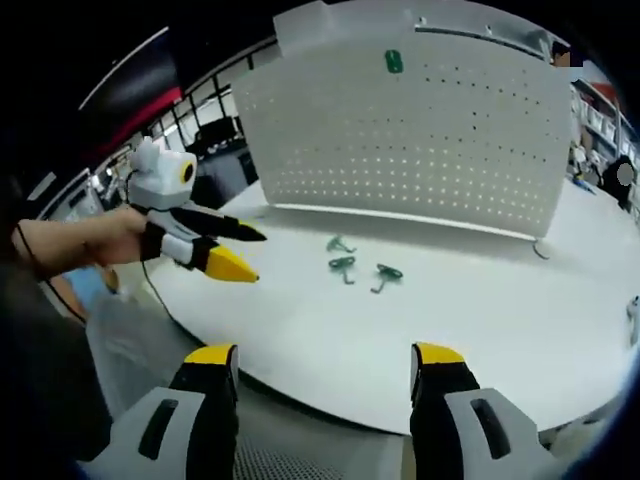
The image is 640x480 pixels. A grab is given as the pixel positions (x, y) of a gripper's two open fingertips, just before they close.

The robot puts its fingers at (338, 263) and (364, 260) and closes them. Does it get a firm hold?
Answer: No

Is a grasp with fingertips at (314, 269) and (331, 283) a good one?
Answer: No

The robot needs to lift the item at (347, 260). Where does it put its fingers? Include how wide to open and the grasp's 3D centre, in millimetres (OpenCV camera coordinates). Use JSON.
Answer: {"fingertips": [[332, 258], [349, 271]], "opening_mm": 46, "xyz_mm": [28, 28, 353]}

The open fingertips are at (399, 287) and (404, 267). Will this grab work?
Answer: Yes

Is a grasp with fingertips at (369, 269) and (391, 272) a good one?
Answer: No

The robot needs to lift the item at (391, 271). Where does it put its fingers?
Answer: [[378, 281], [399, 266]]

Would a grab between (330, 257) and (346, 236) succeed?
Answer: No

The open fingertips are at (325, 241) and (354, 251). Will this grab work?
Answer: Yes

